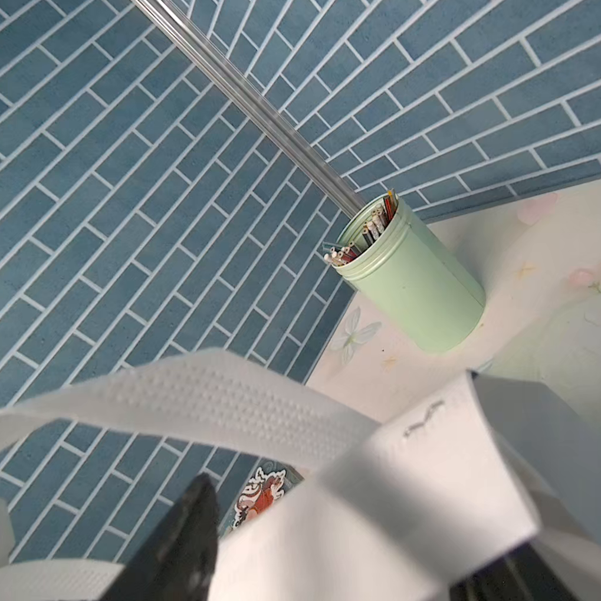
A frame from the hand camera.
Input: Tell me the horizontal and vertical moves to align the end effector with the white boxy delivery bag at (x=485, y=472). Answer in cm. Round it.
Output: right: 3cm / up: 2cm
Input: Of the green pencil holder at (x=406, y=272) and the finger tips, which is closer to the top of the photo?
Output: the green pencil holder at (x=406, y=272)
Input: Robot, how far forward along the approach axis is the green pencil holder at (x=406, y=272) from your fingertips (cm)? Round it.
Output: 32cm
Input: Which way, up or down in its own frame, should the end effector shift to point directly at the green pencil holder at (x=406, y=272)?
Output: down
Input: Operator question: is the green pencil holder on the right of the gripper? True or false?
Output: true
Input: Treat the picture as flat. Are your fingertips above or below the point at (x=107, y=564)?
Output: above
